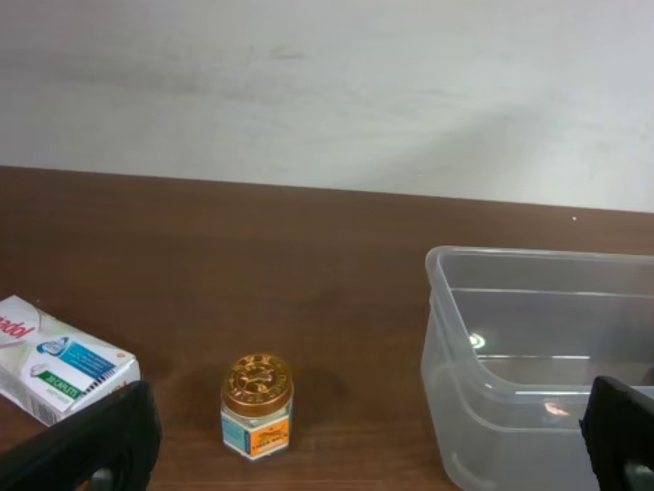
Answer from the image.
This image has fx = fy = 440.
<question>Which way along the image's horizontal axis does the gold lid need to go to meet the box at (10, 347)? Reply with left or right.</question>
<answer>Left</answer>
<question>Keeping the container at (548, 319) still, would the gripper need to go left to be in line with it? (yes/no)</question>
<answer>No</answer>
